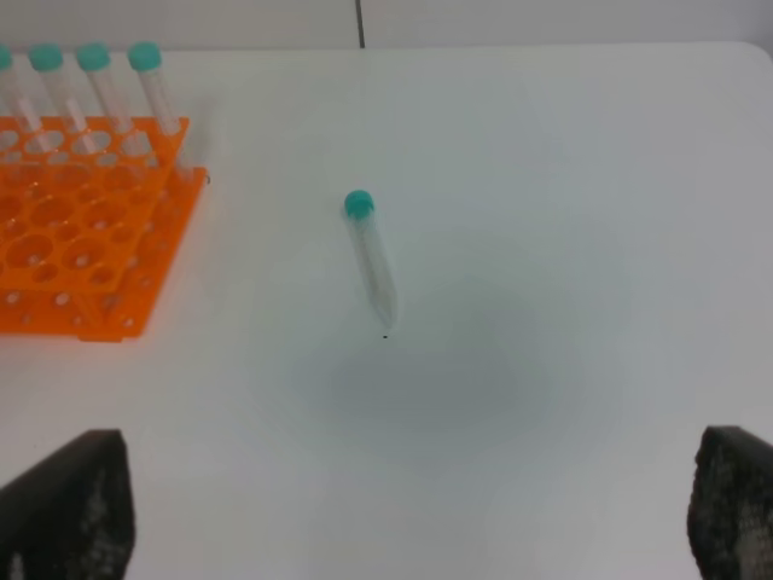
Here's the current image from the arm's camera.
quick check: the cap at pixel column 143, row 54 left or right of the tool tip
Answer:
Left.
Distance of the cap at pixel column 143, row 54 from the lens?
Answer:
Approximately 48.5 cm.
